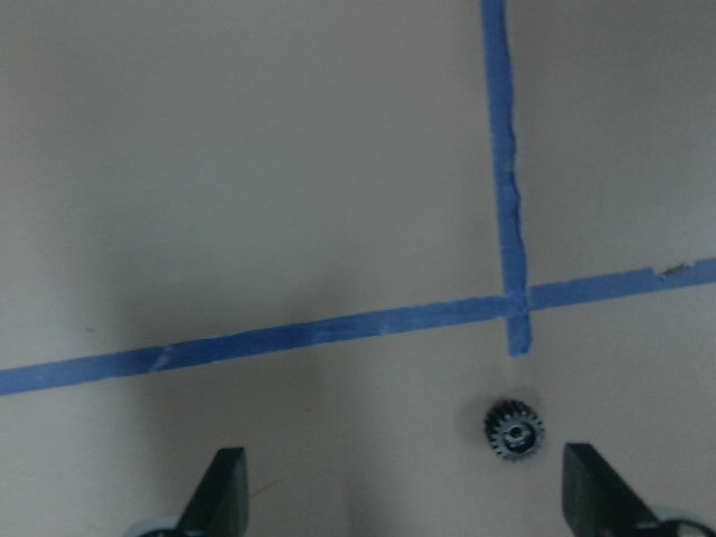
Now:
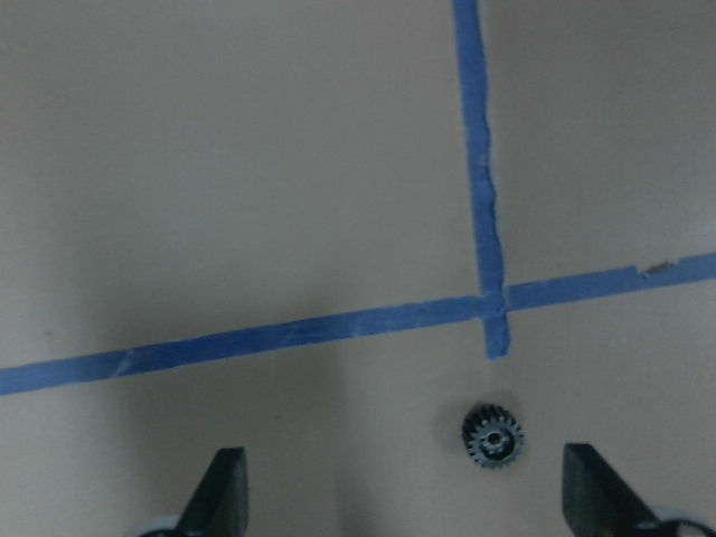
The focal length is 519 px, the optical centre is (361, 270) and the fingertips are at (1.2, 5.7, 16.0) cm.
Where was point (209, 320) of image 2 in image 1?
[244, 318]
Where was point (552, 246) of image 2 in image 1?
[573, 249]
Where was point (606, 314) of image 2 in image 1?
[624, 314]
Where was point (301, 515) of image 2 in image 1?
[327, 505]
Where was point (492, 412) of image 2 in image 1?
[514, 407]
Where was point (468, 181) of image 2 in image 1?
[493, 186]
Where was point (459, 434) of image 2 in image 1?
[482, 428]
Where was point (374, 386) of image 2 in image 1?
[400, 382]
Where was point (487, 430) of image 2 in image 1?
[509, 424]
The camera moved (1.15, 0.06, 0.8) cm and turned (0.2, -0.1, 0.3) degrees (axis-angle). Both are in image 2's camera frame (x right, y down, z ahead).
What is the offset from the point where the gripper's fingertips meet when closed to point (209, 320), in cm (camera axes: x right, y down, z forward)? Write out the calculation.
Match in image 1: (244, 318)
Lens distortion: small
With the camera's turn undone = (244, 318) rotated by (-0.2, 0.1, -0.3) degrees = (245, 320)
Disparity in x = 245 - 209 = 36 px
Pixels from centre = 245 - 361 = -116 px
Depth = (focal length * move right - pixels from centre * move ahead) / disparity = (519 * 1.15 - (-116) * 0.8) / 36 = (596.85 - (-92.8)) / 36 = 689.65 / 36 = 19.2 cm
Right of the camera = (x - centre x) * depth / focal length = (209 - 361) * 19.2 / 519 = -5.6 cm
Down from the camera = (y - centre y) * depth / focal length = (320 - 270) * 19.2 / 519 = 1.8 cm
From the fingertips = (right, down, depth) - fingertips = (-5.6, 1.8, 19.2) - (1.2, 5.7, 16.0) = (-6.8, -3.9, 3.2) cm
Between the fingers? no
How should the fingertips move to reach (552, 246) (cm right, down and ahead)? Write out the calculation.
Match in image 1: (573, 249)
Lens distortion: small
With the camera's turn undone = (573, 249) rotated by (-0.2, 0.1, -0.3) degrees = (574, 250)
Disparity in x = 574 - 552 = 22 px
Pixels from centre = 574 - 361 = 213 px
Depth = (focal length * move right - pixels from centre * move ahead) / disparity = (519 * 1.15 - 213 * 0.8) / 22 = (596.85 - 170.4) / 22 = 426.45 / 22 = 19.4 cm
Right of the camera = (x - centre x) * depth / focal length = (552 - 361) * 19.4 / 519 = 7.1 cm
Down from the camera = (y - centre y) * depth / focal length = (246 - 270) * 19.4 / 519 = -0.9 cm
From the fingertips = (right, down, depth) - fingertips = (7.1, -0.9, 19.4) - (1.2, 5.7, 16.0) = (5.9, -6.6, 3.4) cm
Between the fingers? no
